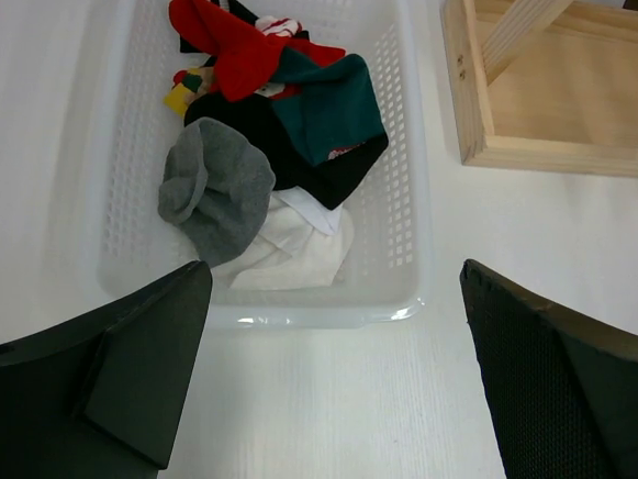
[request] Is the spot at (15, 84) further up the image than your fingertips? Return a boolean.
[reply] true
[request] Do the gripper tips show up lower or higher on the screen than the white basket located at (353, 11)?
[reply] lower
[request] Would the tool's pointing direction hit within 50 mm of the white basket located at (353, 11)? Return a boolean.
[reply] false
